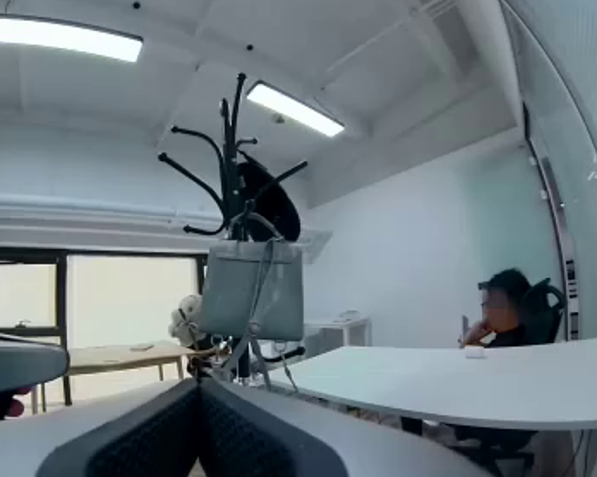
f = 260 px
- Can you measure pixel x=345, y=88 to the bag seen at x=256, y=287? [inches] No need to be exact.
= 124
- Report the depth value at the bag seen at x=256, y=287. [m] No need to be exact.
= 0.46
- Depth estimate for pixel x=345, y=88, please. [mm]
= 2936
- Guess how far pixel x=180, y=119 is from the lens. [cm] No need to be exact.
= 257
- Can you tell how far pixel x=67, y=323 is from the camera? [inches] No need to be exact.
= 72
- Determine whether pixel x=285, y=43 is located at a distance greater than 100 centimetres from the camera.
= yes
